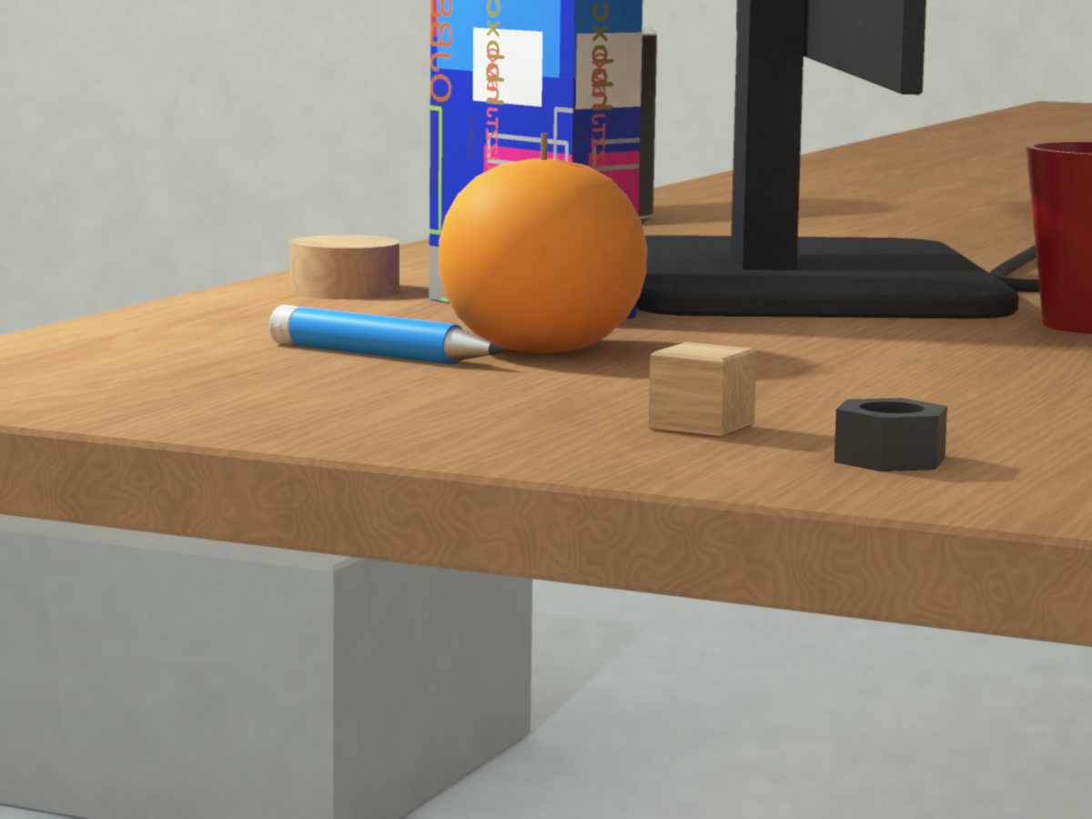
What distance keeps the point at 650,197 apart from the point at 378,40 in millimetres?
2346

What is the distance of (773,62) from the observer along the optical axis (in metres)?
1.20

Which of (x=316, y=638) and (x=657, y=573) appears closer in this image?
(x=657, y=573)

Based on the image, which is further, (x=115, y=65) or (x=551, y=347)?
(x=115, y=65)

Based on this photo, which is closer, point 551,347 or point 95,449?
point 95,449

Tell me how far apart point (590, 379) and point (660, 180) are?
2906mm

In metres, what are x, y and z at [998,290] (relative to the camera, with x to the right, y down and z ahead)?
(0.198, -0.052, 1.160)

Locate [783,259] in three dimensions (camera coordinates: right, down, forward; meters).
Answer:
(0.109, -0.069, 1.218)

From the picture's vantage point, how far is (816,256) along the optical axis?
1.27 metres

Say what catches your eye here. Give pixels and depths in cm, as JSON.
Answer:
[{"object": "cylinder", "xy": [344, 267], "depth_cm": 117.2}, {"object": "monitor", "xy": [773, 186], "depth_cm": 121.2}]

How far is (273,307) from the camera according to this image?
114.8 centimetres

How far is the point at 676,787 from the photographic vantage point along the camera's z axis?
249.4cm

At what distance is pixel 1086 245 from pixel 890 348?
10.2 cm

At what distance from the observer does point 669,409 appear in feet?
2.87

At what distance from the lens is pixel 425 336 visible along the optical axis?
100.2cm

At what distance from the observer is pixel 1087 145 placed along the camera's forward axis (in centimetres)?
114.6

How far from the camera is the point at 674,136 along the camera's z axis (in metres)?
3.85

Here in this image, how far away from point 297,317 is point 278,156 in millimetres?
2791
